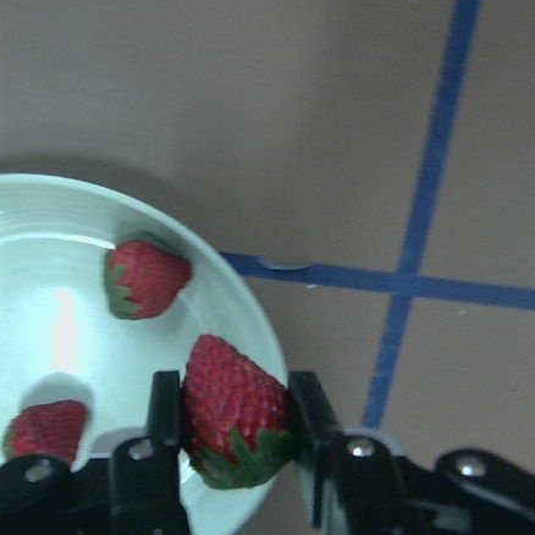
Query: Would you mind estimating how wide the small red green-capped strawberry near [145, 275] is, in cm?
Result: 3 centimeters
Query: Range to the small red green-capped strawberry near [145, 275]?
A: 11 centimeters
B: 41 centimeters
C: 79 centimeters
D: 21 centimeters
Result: D: 21 centimeters
